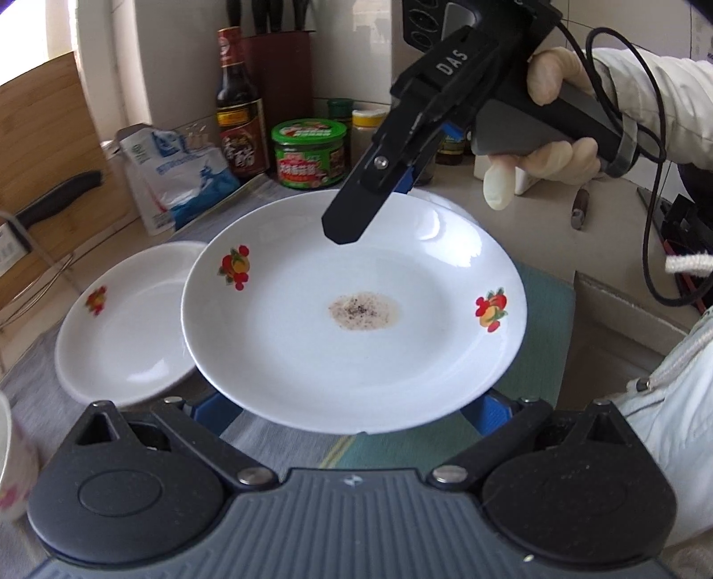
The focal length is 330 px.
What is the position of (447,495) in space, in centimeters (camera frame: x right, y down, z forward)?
(1.8, 3.8, 5.4)

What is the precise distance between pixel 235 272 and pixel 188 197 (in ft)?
0.850

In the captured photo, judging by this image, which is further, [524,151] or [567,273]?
[567,273]

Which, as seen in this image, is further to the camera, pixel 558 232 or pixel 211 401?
pixel 558 232

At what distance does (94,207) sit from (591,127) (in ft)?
1.490

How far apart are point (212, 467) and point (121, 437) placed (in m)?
0.029

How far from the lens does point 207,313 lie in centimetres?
14.8

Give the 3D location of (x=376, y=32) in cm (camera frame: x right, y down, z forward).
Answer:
(3.4, -37.8, 36.6)

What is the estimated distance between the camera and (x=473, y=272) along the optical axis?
17.6cm

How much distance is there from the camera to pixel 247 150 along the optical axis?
417 millimetres

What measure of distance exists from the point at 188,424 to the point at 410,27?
0.823ft

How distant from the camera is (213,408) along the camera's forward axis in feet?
0.345

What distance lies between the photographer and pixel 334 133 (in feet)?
1.328

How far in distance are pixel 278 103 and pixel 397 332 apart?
0.429m

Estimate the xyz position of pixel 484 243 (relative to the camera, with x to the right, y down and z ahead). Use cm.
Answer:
(7.3, -2.9, 17.5)

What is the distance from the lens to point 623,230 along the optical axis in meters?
0.375

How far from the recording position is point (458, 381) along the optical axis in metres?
0.132

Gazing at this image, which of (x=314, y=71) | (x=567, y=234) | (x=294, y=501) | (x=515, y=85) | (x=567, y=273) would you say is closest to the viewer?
(x=294, y=501)

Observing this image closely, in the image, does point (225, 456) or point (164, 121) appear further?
point (164, 121)

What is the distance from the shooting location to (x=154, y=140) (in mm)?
344

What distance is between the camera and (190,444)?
69 mm

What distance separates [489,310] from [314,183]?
13.28 inches

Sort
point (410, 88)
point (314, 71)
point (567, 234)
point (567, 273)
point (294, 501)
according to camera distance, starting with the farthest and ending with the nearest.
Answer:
point (314, 71) > point (567, 234) > point (567, 273) > point (410, 88) > point (294, 501)
